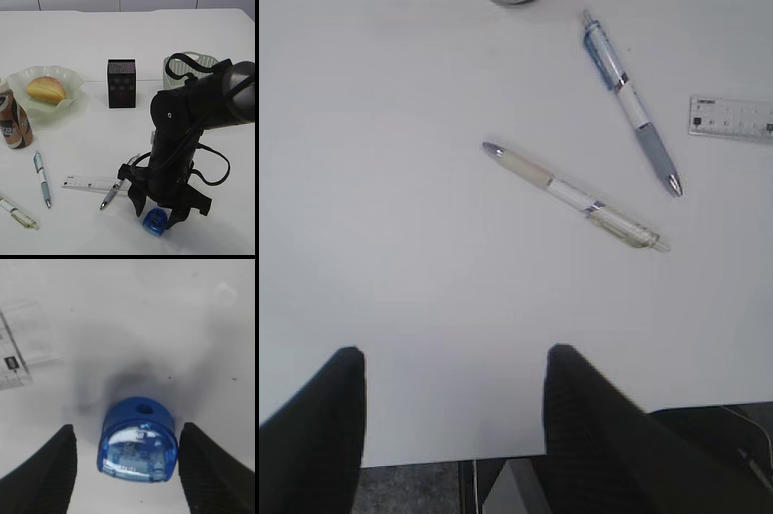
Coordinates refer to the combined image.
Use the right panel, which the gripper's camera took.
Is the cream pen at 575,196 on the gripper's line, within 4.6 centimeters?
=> No
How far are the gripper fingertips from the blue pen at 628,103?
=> 318 millimeters
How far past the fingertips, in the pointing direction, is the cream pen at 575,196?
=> 258 millimeters
